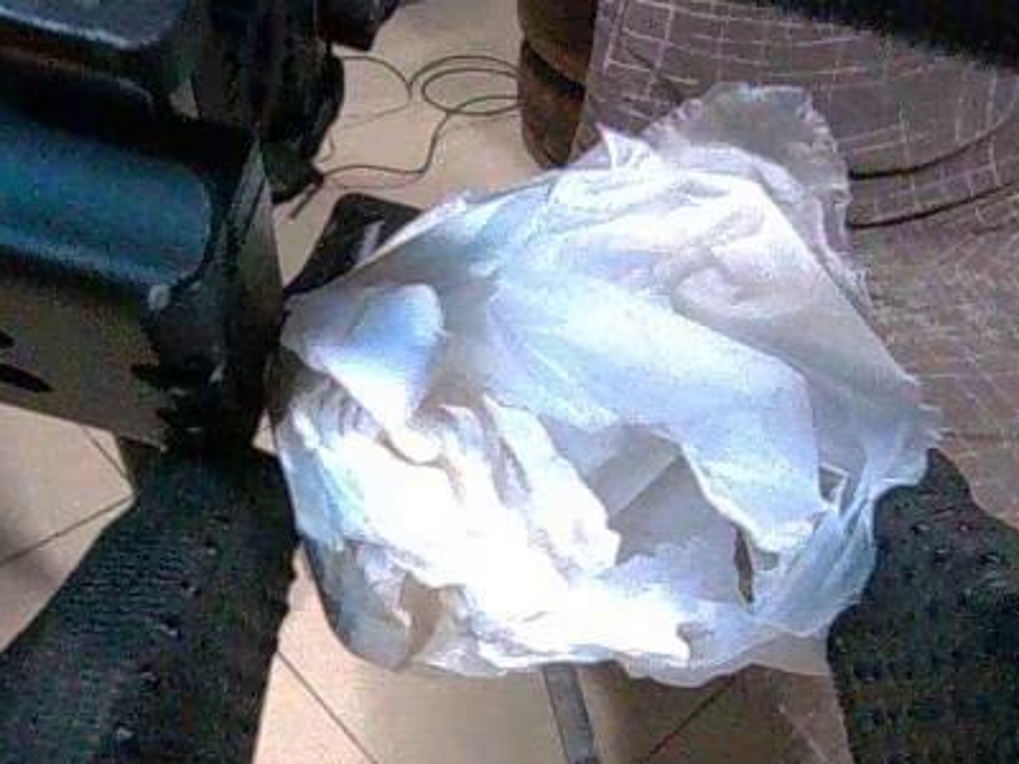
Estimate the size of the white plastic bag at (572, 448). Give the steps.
Physical size ≈ 5.2 cm
Edges: (311, 541), (877, 341)
Size in the image = sqrt((877 - 311)^2 + (541 - 341)^2) = 600 px
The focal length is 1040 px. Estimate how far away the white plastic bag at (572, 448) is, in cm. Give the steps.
Distance = focal length * physical size / size in the image = 1040 * 5.2 / 600 = 9.0 cm
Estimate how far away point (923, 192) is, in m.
0.682
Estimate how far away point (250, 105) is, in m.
0.088
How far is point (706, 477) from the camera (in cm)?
8.6
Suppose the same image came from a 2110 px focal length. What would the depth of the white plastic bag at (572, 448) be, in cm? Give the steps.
Distance = focal length * physical size / size in the image = 2110 * 5.2 / 600 = 18.3 cm
